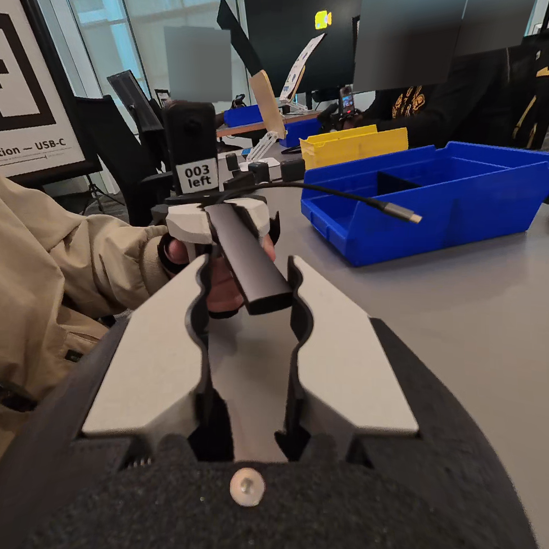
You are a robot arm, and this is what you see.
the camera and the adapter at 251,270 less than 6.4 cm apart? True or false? false
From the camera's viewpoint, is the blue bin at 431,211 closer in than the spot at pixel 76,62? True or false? true
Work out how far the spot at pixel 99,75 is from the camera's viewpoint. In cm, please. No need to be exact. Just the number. 429
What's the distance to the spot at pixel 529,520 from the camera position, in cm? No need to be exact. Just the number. 17
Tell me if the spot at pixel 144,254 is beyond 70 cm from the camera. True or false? false
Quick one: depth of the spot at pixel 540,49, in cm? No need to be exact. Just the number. 116
